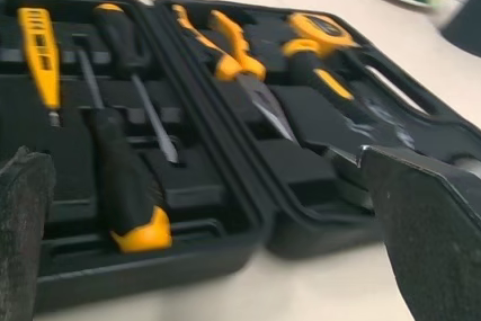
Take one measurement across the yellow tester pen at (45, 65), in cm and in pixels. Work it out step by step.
True size ≈ 1.6 cm
Edge pixels: (31, 68), (59, 63)
Apparent size = √((59 − 31)² + (68 − 63)²) = 28 px
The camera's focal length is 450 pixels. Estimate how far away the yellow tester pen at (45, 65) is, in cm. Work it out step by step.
Distance = focal length × true size ÷ apparent size = 450 × 1.6 ÷ 28 = 25.7 cm
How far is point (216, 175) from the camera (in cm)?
21.4
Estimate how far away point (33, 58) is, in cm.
25.8
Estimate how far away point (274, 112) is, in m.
0.264
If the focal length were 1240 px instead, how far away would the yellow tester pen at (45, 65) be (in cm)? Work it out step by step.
Distance = focal length × true size ÷ apparent size = 1240 × 1.6 ÷ 28 = 70.9 cm
